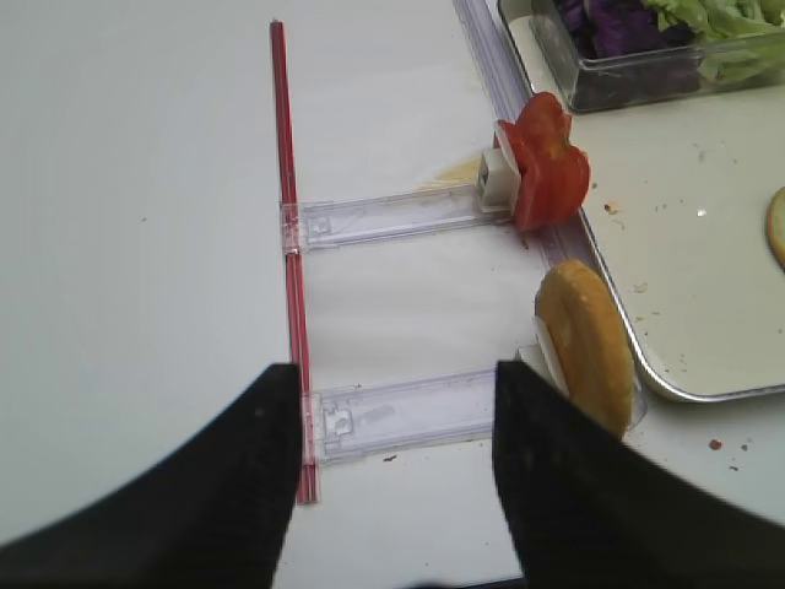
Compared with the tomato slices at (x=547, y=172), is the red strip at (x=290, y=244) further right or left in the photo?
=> left
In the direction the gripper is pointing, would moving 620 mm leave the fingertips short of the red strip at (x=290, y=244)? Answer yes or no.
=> no
